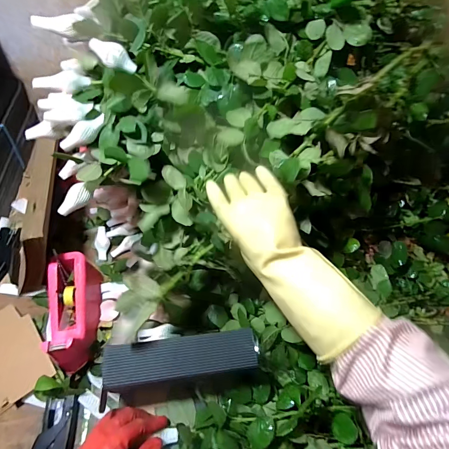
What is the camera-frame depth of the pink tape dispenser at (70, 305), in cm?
58.1
